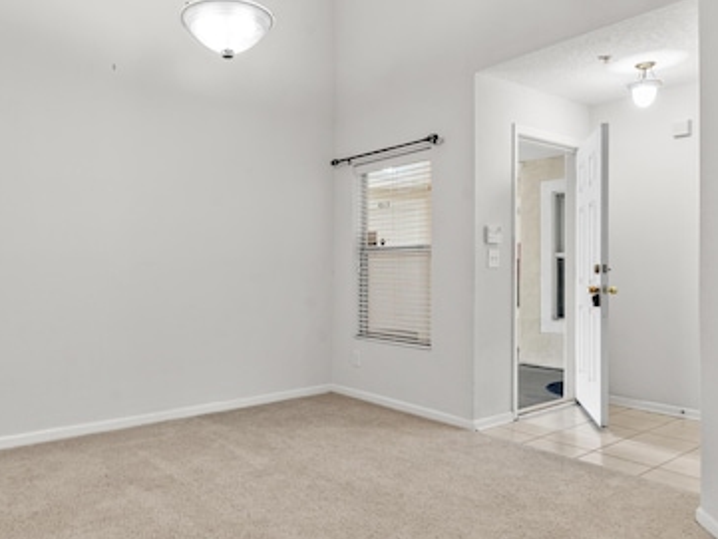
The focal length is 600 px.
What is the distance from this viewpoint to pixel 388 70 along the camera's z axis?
4809 millimetres

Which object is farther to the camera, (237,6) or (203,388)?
(203,388)

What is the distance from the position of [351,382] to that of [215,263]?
156 centimetres

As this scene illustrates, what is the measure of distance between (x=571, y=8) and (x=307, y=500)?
10.2 ft

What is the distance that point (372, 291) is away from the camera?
5064mm

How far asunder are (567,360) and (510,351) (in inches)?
42.4

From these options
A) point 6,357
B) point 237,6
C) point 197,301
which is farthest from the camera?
point 197,301

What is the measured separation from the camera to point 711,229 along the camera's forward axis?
2.62 m

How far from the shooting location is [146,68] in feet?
13.3

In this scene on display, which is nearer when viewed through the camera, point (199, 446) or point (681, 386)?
point (199, 446)

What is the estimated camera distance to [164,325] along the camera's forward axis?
4.17m

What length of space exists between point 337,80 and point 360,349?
234 centimetres

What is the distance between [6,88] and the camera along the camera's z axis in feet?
11.3

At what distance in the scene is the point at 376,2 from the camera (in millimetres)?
4894

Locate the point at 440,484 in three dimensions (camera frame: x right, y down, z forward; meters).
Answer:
(0.40, 1.09, 3.10)

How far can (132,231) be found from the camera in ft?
13.1

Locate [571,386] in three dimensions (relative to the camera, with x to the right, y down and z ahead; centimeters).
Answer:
(176, 99, 527)

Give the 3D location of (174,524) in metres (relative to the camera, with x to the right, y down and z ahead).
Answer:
(-0.79, 1.09, 2.50)

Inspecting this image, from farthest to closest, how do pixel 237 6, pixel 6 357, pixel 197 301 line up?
pixel 197 301
pixel 6 357
pixel 237 6

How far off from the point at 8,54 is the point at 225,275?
2.05 m

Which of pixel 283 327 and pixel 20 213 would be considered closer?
pixel 20 213

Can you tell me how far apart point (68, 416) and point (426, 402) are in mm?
2489

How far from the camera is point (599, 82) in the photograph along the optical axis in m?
4.56
